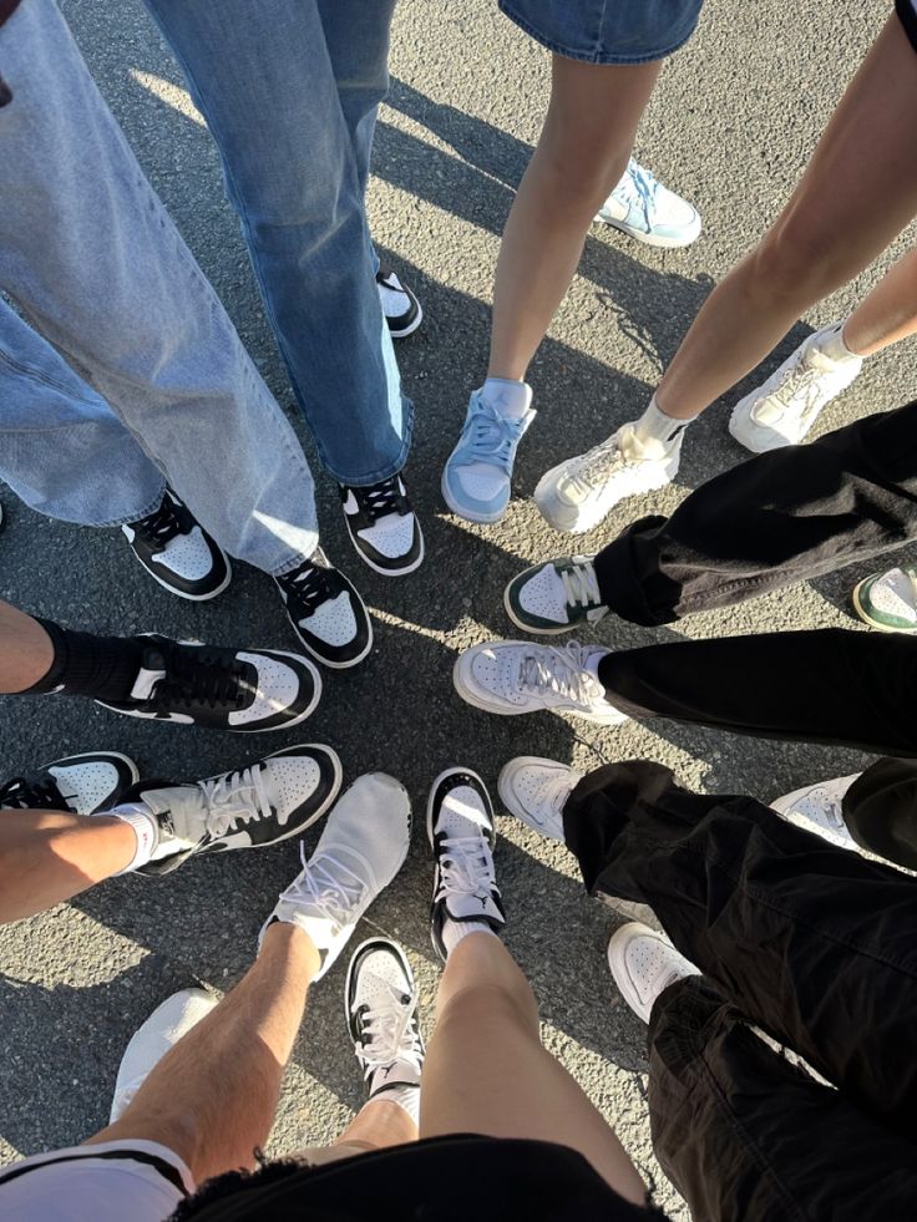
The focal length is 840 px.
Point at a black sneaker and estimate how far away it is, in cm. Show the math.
Pixel: (221, 686)
Edges: (96, 701), (320, 691)
Apparent size = sqrt((320 - 96)^2 + (701 - 691)^2) = 224 px
Physical size: about 27.9 cm
Depth = focal length * physical size / apparent size = 840 * 27.9 / 224 = 104.6 cm
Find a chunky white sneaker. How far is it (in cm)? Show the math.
Pixel: (349, 865)
Edges: (317, 977), (394, 777)
Apparent size = sqrt((394 - 317)^2 + (977 - 777)^2) = 214 px
Physical size: about 26.7 cm
Depth = focal length * physical size / apparent size = 840 * 26.7 / 214 = 104.8 cm
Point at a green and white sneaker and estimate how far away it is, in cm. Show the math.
Pixel: (555, 596)
Edges: (505, 606), (597, 587)
Apparent size = sqrt((597 - 505)^2 + (606 - 587)^2) = 94 px
Physical size: about 12.5 cm
Depth = focal length * physical size / apparent size = 840 * 12.5 / 94 = 111.7 cm
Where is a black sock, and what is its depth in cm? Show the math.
Pixel: (90, 664)
Edges: (52, 662), (140, 668)
Apparent size = sqrt((140 - 52)^2 + (668 - 662)^2) = 88 px
Physical size: about 9.9 cm
Depth = focal length * physical size / apparent size = 840 * 9.9 / 88 = 94.5 cm
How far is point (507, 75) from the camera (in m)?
1.366
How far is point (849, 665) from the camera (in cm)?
80.8
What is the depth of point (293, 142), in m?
0.669
